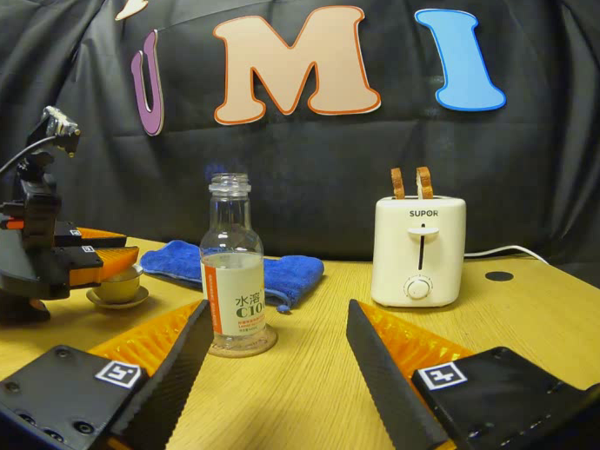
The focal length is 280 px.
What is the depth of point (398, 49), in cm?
51.5
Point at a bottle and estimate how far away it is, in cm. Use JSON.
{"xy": [233, 266], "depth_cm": 25.1}
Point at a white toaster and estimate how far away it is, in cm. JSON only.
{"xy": [418, 250], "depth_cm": 32.1}
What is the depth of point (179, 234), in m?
0.75
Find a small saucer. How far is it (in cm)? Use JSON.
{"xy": [119, 300], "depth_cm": 31.4}
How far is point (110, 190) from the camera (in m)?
0.78
